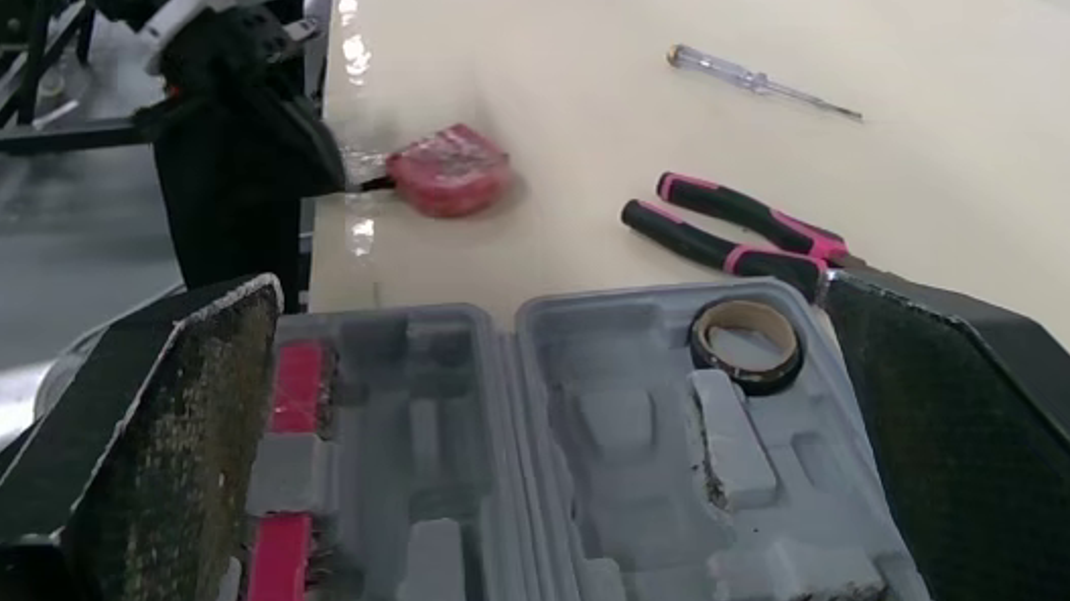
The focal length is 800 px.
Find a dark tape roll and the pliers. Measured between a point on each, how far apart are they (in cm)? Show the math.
Dark tape roll: at (725, 315), depth ≈ 32.0 cm
Pliers: at (811, 250), depth ≈ 36.5 cm
Gap across the image ≈ 6.0 cm
Depth gap = 36.5 − 32.0 = 4.5 cm
Total distance = √(gap across the image² + depth gap²) = √(6.0² + 4.5²) = 7.5 cm
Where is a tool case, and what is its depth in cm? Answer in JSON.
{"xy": [549, 569], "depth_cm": 23.4}
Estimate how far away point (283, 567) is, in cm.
22.8
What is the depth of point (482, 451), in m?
0.275
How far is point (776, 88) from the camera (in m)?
0.500
